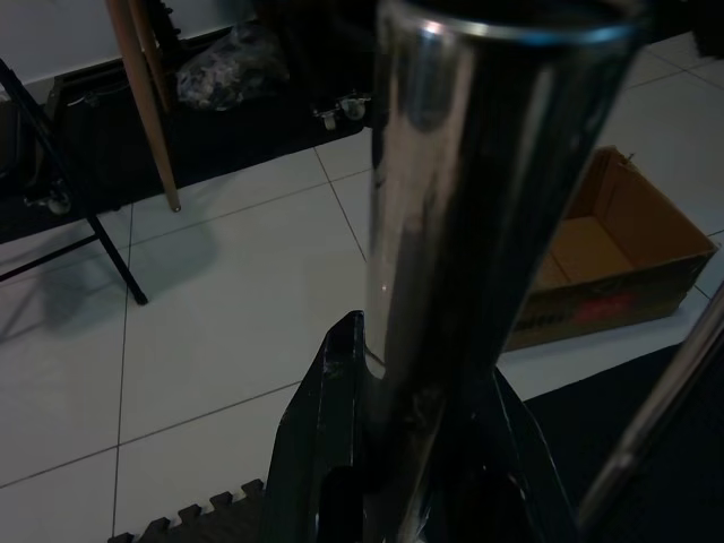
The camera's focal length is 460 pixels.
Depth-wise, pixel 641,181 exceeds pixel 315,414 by 81.6 cm.
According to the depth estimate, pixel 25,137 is 94.2 cm from the camera.
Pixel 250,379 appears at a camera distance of 92.2 cm.
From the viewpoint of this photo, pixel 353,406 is 6.7 cm away.
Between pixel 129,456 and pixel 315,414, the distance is 96.0 cm.
